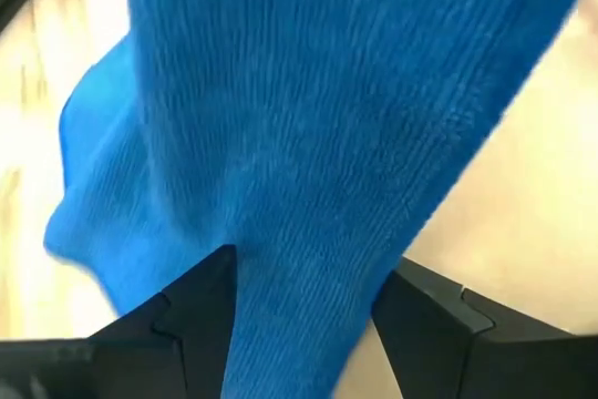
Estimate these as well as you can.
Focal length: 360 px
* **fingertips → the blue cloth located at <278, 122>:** 4 cm
